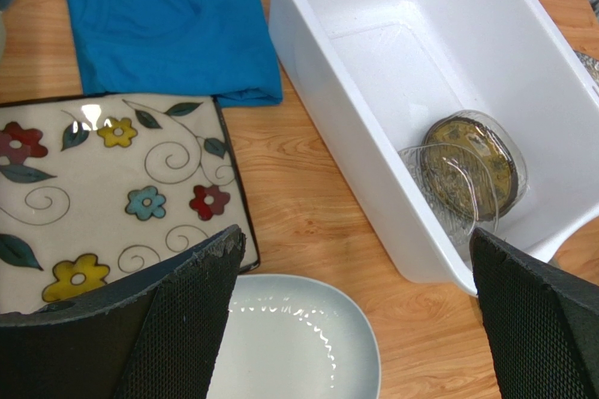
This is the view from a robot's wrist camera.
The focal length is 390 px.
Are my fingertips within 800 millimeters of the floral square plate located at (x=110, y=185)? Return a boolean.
True
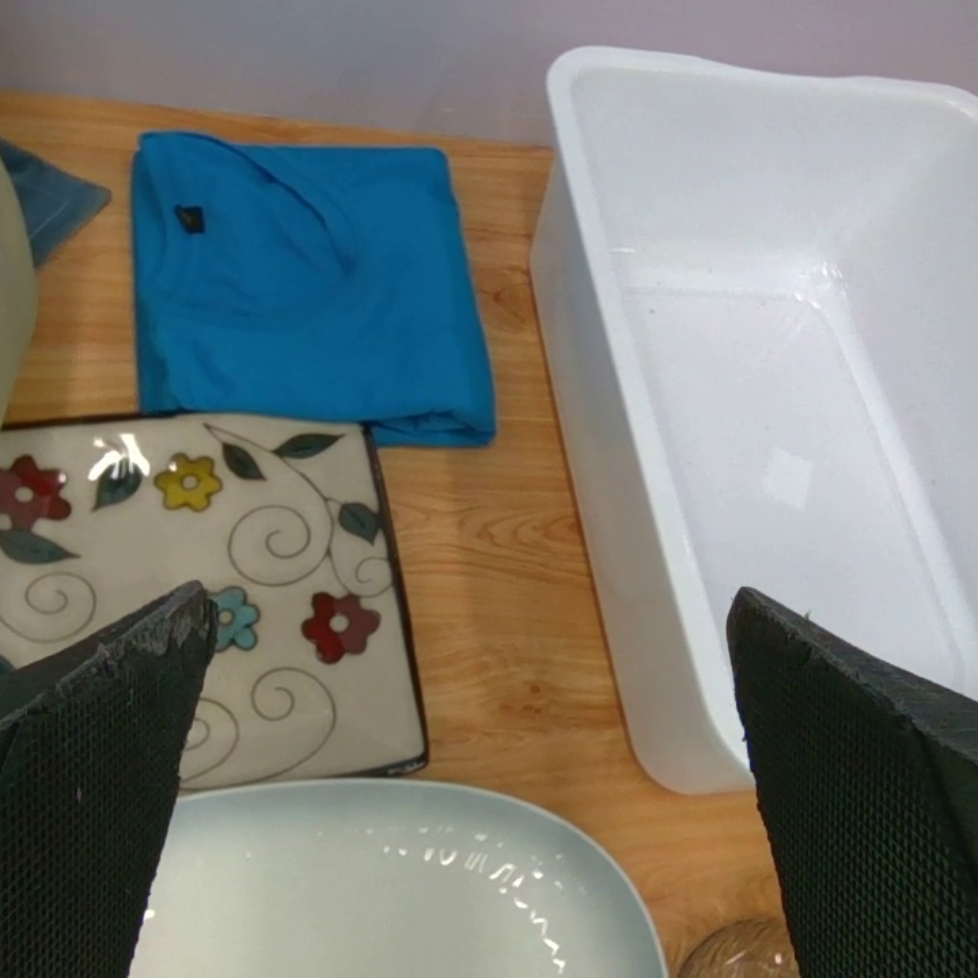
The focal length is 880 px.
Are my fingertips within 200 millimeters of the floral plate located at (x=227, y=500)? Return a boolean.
False
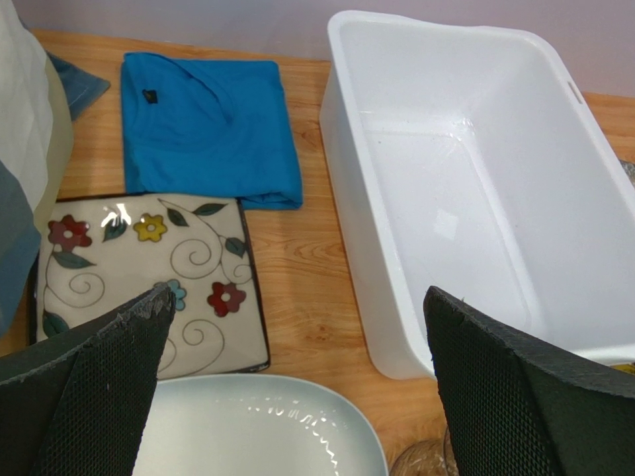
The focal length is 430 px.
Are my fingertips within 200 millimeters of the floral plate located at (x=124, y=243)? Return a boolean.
False
